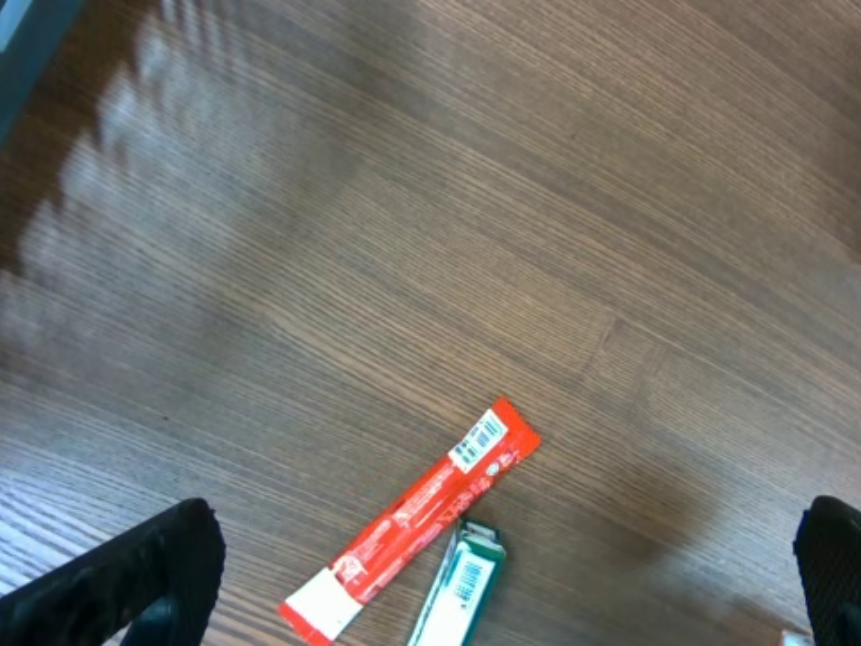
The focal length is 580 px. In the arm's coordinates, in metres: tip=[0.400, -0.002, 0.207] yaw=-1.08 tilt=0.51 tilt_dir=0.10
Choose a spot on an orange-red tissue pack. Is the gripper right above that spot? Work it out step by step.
Orange-red tissue pack: at (321, 607)
Going straight down, the gripper lands at: (421, 392)
Error right in the image: about -0.050 m
Error up in the image: about -0.110 m
Image right, in the arm's axes = (cos(yaw), sin(yaw)) = (cos(-1.08), sin(-1.08)) = (0.471, -0.882)
Image up, in the arm's axes = (-sin(yaw), cos(yaw)) = (0.882, 0.471)
Move = error right * image right + error up * image up = -0.050 * (0.471, -0.882) + (-0.110) * (0.882, 0.471) = (-0.121, -0.008) m
New position = tip + move = (0.400, -0.002) + (-0.121, -0.008) = (0.279, -0.010) m
Distance to move = sqrt((-0.121)^2 + (-0.008)^2) = 0.121 m
Lined up (within 0.02 m)? 0.121 >= 0.02, so no
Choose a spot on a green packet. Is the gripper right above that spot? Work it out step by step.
Green packet: at (472, 558)
Going straight down, the gripper lands at: (421, 392)
Error right in the image: about 0.023 m
Error up in the image: about -0.077 m
Image right, in the arm's axes = (cos(yaw), sin(yaw)) = (cos(-1.08), sin(-1.08)) = (0.471, -0.882)
Image up, in the arm's axes = (-sin(yaw), cos(yaw)) = (0.882, 0.471)
Move = error right * image right + error up * image up = 0.023 * (0.471, -0.882) + (-0.077) * (0.882, 0.471) = (-0.057, -0.057) m
New position = tip + move = (0.400, -0.002) + (-0.057, -0.057) = (0.343, -0.059) m
Distance to move = sqrt((-0.057)^2 + (-0.057)^2) = 0.081 m
Lined up (within 0.02 m)? 0.081 >= 0.02, so no
